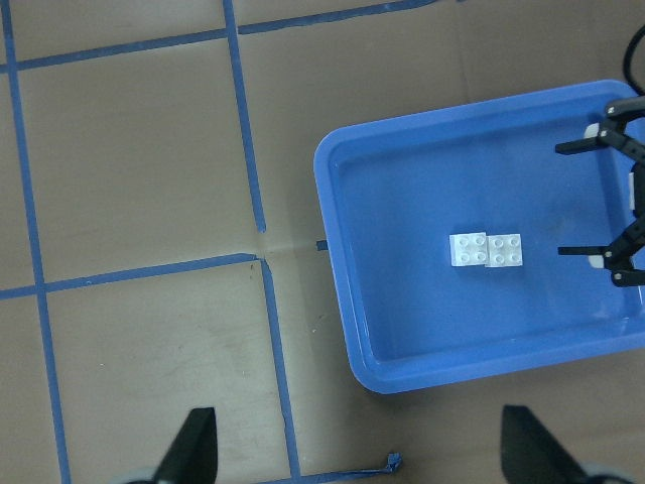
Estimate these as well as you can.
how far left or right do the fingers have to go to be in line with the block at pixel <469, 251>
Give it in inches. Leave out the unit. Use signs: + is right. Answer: +5.2
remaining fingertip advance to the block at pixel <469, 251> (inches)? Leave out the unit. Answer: 12.3
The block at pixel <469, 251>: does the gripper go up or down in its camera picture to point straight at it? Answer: up
